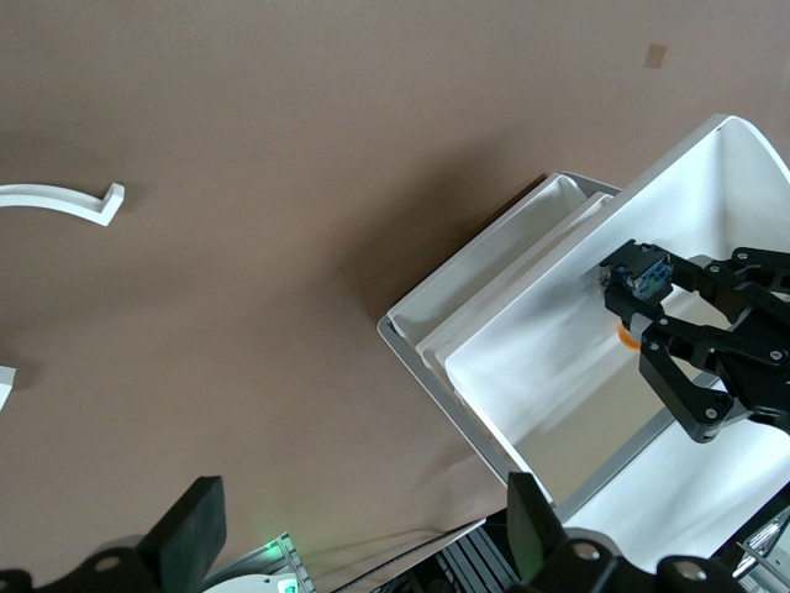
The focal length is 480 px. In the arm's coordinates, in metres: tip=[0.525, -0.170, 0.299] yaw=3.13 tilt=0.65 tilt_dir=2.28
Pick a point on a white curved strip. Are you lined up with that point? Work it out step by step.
White curved strip: at (72, 203)
Where the gripper would land if lowered straight down: (219, 208)
Error right in the picture ≈ -0.096 m
Error up in the picture ≈ 0.027 m
Picture right, in the arm's axes = (cos(yaw), sin(yaw)) = (cos(3.13), sin(3.13)) = (-1.000, 0.012)
Picture up, in the arm's axes = (-sin(yaw), cos(yaw)) = (-0.012, -1.000)
Move = error right · picture right + error up · picture up = -0.096 · (-1.000, 0.012) + 0.027 · (-0.012, -1.000) = (0.096, -0.028) m
New position = tip + move = (0.525, -0.170) + (0.096, -0.028) = (0.621, -0.198) m
Distance to move = √(0.096² + (-0.028)²) = 0.100 m
Lined up (within 0.02 m)? 0.100 ≥ 0.02, so no
